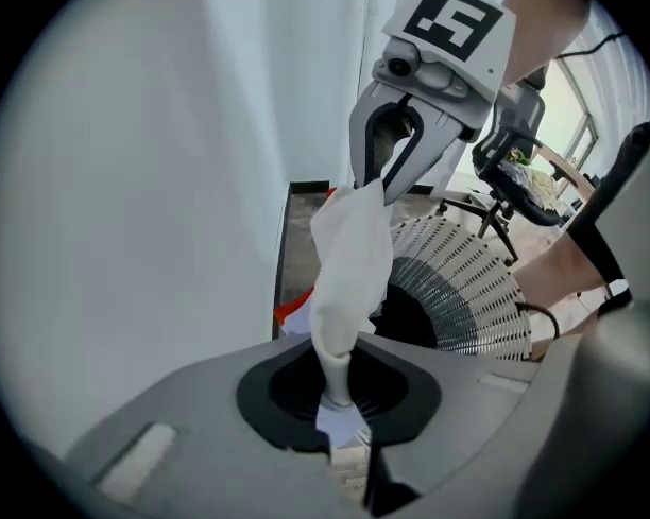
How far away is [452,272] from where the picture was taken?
34.2 centimetres

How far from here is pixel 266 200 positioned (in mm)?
533

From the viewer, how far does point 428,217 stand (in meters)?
0.30

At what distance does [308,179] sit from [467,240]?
89.0cm

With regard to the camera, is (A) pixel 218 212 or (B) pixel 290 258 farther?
(B) pixel 290 258

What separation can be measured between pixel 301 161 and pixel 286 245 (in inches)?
19.22

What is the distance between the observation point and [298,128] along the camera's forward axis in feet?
2.16

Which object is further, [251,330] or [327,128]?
[327,128]

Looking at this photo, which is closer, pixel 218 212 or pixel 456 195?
pixel 218 212

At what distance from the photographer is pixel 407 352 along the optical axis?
0.07 meters

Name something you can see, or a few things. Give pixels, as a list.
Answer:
- white cloth (349,257)

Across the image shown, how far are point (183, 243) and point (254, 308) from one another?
269mm

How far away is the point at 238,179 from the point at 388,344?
408 mm

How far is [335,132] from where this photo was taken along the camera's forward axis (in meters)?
0.52

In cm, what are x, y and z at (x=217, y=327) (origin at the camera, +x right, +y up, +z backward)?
(-17.5, -11.1, -22.4)

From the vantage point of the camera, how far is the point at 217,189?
9.47 inches

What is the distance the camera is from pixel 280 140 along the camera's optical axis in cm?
69.4

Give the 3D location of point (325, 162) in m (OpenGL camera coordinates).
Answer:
(0.000, 0.559, -0.839)
